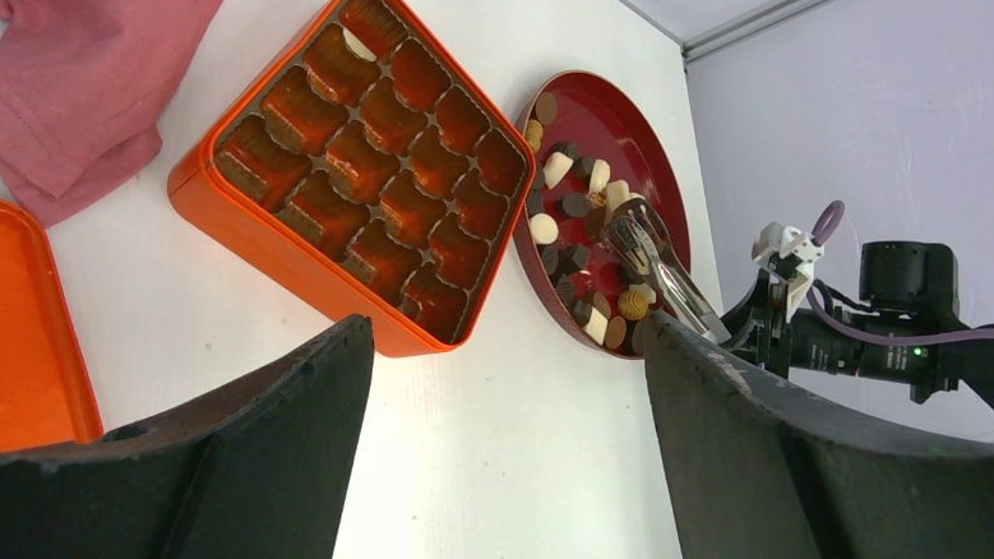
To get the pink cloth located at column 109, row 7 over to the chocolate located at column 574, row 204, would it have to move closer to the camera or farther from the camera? Farther
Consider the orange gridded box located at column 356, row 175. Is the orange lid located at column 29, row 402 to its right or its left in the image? Left
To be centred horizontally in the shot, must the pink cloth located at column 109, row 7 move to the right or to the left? Right
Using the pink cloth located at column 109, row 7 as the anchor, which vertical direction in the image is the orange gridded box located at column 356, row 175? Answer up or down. Down
